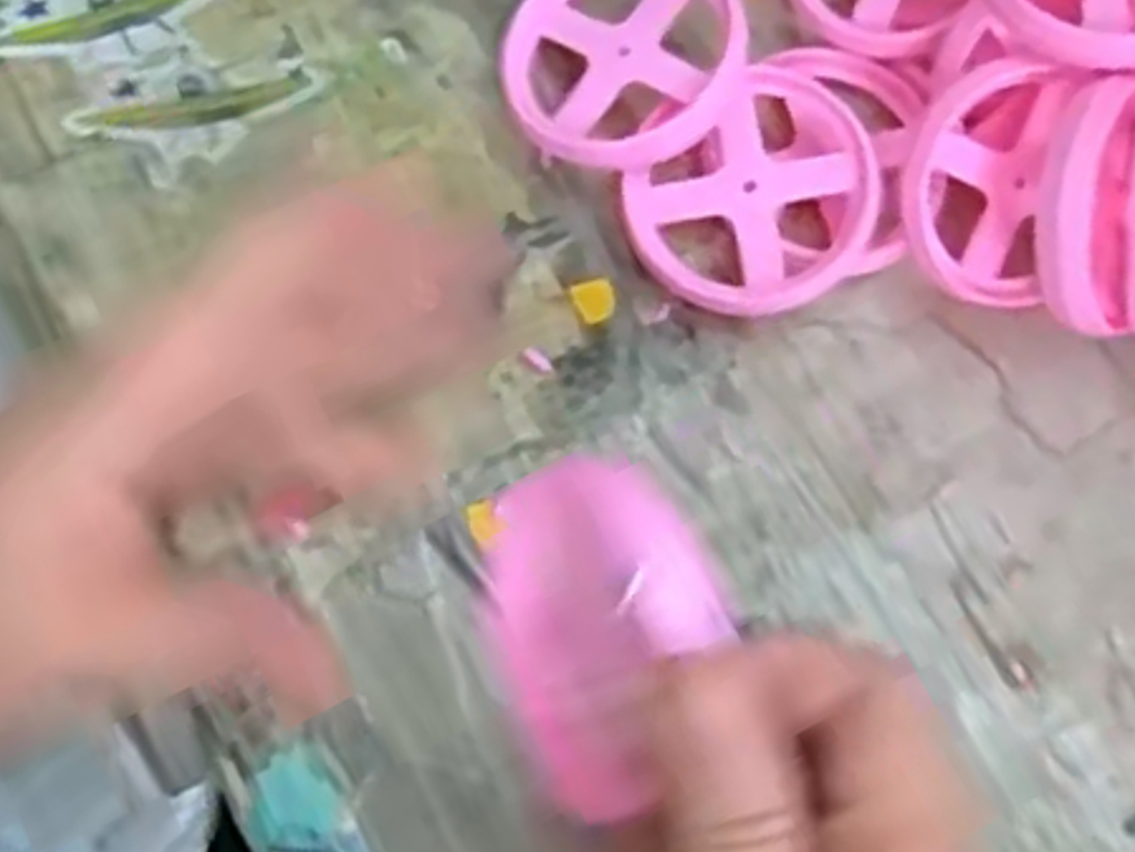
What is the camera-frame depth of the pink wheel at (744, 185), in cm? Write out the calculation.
Edges: (665, 289), (860, 122)
Physical span parallel to the image plane ≈ 6.7 cm
Apparent span = √((860 - 665)² + (289 - 122)²) = 257 px
Focal length ≈ 1470 px
Depth = focal length · physical span / apparent span = 1470 · 6.7 / 257 = 38.3 cm
